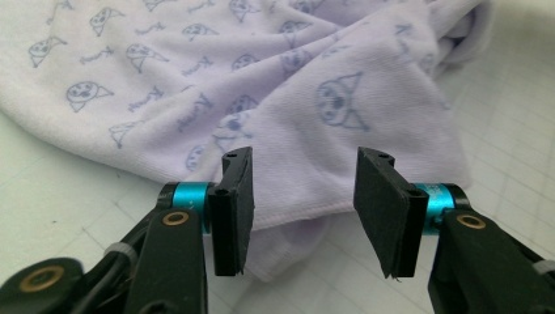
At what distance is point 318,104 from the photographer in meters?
0.153

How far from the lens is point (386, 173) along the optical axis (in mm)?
85

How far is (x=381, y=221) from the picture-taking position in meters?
0.085

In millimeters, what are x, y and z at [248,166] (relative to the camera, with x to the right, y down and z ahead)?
(-10, 3, 93)

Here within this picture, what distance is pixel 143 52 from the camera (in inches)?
8.62

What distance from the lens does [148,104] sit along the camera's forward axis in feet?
0.649

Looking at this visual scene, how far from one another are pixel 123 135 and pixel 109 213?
0.050 m

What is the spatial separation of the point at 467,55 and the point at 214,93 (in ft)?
0.726

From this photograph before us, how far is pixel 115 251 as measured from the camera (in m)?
0.065

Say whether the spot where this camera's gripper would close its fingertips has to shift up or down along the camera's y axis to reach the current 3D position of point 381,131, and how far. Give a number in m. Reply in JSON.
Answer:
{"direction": "up", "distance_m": 0.022}

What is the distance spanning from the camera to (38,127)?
176 mm

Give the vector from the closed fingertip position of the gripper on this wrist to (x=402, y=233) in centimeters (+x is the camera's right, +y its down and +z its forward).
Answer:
(2.3, 1.3, -4.0)

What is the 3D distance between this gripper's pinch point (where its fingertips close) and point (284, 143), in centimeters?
3.9

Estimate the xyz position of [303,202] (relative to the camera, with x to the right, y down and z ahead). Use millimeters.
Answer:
(12, 21, 134)

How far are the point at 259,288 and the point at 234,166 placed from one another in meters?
0.087

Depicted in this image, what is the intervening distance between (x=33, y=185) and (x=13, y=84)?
0.082 metres

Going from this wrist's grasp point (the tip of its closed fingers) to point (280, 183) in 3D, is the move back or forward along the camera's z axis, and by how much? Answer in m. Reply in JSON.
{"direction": "forward", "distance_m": 0.025}

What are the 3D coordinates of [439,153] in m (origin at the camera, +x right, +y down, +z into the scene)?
(0.090, -0.002, 0.157)

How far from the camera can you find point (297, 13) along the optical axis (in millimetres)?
242

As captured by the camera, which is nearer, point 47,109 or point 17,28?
point 47,109

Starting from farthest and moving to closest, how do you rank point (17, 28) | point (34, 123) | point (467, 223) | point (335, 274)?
point (17, 28) → point (34, 123) → point (335, 274) → point (467, 223)

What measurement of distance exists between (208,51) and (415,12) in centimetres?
15.6

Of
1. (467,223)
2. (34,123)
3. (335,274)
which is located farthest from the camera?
(34,123)

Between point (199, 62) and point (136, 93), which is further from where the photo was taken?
point (199, 62)

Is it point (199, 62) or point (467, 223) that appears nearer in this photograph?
point (467, 223)

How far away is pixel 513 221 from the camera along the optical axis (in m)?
0.182

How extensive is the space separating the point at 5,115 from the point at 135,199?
107 mm
